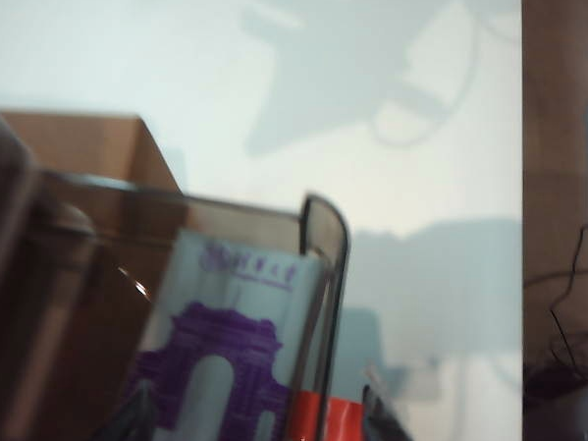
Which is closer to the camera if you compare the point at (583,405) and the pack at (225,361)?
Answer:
the pack at (225,361)
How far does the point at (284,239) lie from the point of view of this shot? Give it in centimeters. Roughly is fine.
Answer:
16 cm
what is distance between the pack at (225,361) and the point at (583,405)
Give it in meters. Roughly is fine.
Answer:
0.57 m
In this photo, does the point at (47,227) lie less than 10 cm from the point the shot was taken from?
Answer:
no
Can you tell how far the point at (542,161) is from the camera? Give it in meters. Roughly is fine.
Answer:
1.20 m
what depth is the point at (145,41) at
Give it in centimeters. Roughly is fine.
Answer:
36 cm
